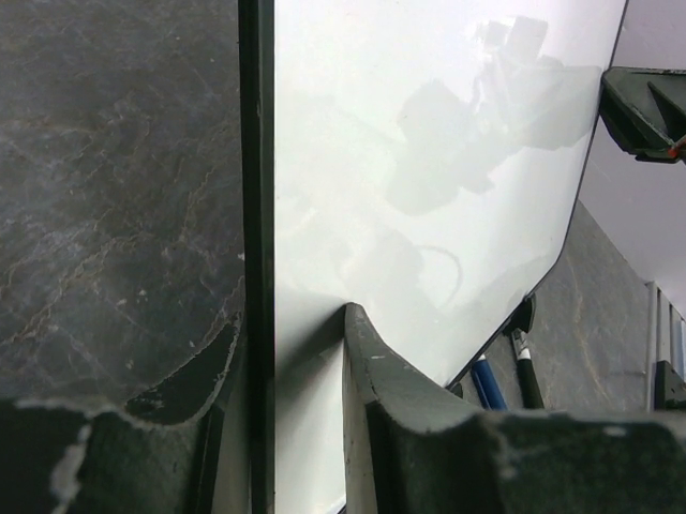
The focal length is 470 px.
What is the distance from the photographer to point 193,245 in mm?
239

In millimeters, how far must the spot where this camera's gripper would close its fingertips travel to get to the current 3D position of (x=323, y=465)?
52

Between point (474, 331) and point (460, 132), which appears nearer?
point (460, 132)

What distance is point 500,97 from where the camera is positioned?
0.667ft

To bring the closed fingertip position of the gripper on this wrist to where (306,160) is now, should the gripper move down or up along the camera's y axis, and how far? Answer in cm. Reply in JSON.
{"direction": "up", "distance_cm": 4.2}

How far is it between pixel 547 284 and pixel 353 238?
42.4 centimetres

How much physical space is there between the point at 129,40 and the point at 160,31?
1.18 inches

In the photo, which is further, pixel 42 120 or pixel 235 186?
pixel 235 186

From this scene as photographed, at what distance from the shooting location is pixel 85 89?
0.789 ft

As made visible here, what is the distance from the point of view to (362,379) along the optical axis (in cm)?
9.5

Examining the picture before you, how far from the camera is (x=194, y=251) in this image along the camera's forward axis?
238 millimetres

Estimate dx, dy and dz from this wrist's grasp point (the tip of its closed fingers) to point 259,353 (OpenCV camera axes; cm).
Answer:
(-0.7, 0.5, -3.6)

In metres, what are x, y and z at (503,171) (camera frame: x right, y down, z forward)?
(0.079, -0.042, 0.236)

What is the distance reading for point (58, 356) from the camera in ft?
0.570

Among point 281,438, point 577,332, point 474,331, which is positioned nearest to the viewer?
point 281,438

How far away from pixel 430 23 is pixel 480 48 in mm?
43

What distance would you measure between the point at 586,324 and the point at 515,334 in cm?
16.7

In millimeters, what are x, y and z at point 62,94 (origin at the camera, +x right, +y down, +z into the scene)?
(-146, -85, 229)

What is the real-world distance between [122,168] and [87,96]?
4.7 cm

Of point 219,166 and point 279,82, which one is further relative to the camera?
point 219,166

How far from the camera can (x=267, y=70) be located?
3.60 inches

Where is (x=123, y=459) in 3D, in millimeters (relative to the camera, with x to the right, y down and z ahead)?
(-22, 20, 44)

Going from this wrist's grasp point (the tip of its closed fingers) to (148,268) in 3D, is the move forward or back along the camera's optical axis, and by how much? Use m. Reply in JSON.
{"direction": "forward", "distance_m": 0.068}

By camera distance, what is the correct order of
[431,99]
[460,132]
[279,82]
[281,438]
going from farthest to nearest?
[460,132]
[431,99]
[281,438]
[279,82]

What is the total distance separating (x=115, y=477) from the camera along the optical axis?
44mm

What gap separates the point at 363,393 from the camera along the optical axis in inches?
3.51

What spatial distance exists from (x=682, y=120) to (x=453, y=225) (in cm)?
31.4
